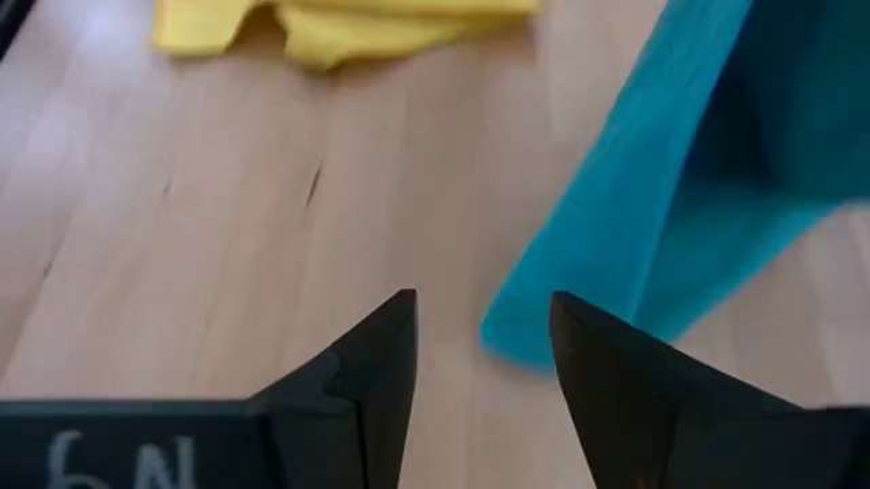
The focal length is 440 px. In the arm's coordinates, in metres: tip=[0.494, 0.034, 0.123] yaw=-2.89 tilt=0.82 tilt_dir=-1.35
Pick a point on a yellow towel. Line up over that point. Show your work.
Yellow towel: pixel (341, 26)
Spot straight below the gripper: (448, 393)
Gap right in the image ≈ -0.071 m
Gap up in the image ≈ 0.236 m
Image right, in the arm's axes = (cos(yaw), sin(yaw)) = (cos(-2.89), sin(-2.89)) = (-0.969, -0.249)
Image up, in the arm's axes = (-sin(yaw), cos(yaw)) = (0.249, -0.969)
Move = gap right × image right + gap up × image up = -0.071 × (-0.969, -0.249) + 0.236 × (0.249, -0.969) = (0.128, -0.211) m
Goal = tip + move = (0.494, 0.034) + (0.128, -0.211) = (0.622, -0.177) m
Distance to move = √(0.128² + (-0.211)²) = 0.247 m
Lined up before moving (within 0.02 m)? 0.247 ≥ 0.02, so no
